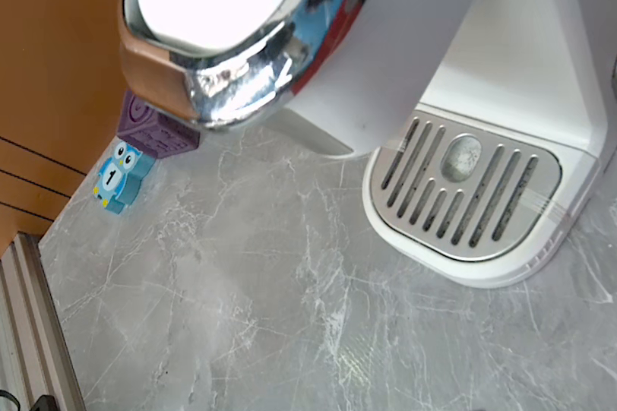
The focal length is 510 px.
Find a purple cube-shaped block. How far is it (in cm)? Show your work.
Pixel: (156, 133)
Endpoints: (122, 113), (186, 151)
Span in pixels = √((186 - 122)² + (151 - 113)²) = 74 px
Real span ≈ 6.8 cm
Distance = focal length · real span / span in pixels = 510 · 6.8 / 74 = 46.9 cm
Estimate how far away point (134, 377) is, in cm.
43.4
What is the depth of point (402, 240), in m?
0.323
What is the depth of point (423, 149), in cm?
33.8
